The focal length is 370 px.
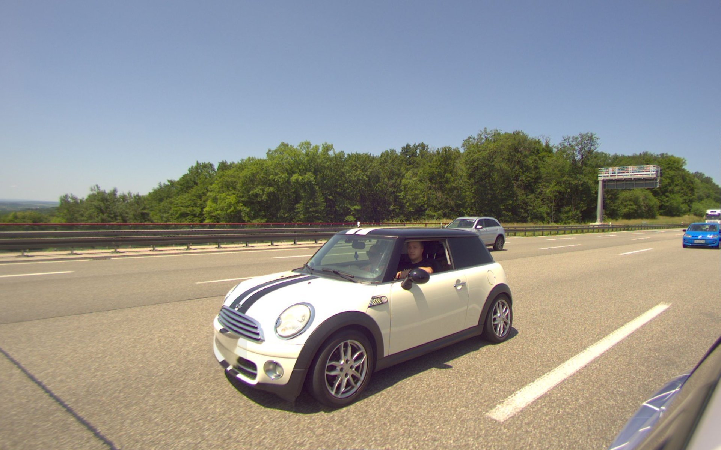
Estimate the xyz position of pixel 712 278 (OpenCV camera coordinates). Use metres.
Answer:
(9.33, 1.46, 9.75)

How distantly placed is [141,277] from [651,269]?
47.6 ft

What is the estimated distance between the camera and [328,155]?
7231 centimetres

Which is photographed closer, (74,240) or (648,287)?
(648,287)

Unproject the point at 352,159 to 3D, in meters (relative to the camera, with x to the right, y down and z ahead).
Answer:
(-0.70, -11.02, 69.18)

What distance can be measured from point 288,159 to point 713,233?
55.1m

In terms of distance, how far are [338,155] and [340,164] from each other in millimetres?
4331

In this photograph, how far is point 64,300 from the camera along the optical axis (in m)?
6.85

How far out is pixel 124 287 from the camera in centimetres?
815

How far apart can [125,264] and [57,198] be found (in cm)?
8670

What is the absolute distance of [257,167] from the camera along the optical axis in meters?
64.5

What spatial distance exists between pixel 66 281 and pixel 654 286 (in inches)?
538

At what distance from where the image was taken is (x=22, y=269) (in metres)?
10.9

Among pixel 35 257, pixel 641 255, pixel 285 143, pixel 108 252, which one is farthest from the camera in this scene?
pixel 285 143

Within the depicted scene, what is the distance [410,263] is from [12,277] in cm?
1035

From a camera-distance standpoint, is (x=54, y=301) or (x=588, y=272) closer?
(x=54, y=301)

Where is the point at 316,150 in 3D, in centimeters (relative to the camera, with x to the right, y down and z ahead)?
(-697, -1177, 6537)

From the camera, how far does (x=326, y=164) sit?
218 feet

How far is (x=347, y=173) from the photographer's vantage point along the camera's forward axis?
6929 cm

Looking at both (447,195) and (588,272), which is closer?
(588,272)

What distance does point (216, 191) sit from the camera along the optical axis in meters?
70.8

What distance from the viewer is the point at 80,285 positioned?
8381 millimetres

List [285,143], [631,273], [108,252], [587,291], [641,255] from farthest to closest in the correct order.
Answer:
1. [285,143]
2. [641,255]
3. [108,252]
4. [631,273]
5. [587,291]
